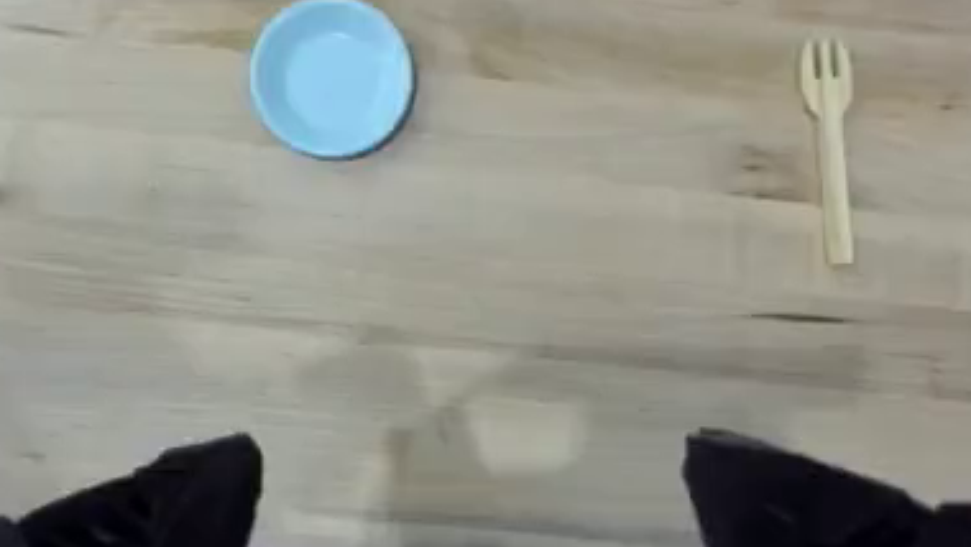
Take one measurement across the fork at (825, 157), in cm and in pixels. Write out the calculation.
Real size ≈ 11.4 cm
Edge pixels: (824, 39), (827, 264)
Apparent size = sqrt((827 - 824)^2 + (264 - 39)^2) = 225 px
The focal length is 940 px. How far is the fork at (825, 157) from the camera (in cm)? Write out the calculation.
Distance = focal length * real size / apparent size = 940 * 11.4 / 225 = 47.6 cm
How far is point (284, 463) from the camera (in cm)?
46.4
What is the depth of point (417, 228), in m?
0.467
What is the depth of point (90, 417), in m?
0.462
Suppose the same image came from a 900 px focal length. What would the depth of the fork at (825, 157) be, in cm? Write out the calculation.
Distance = focal length * real size / apparent size = 900 * 11.4 / 225 = 45.6 cm
